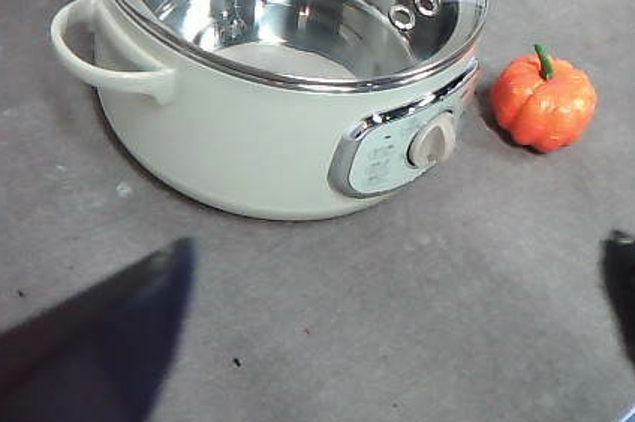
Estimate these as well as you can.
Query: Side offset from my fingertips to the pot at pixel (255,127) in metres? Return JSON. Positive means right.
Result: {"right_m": -0.078}
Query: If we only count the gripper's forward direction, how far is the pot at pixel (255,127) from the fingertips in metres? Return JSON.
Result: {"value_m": 0.223}
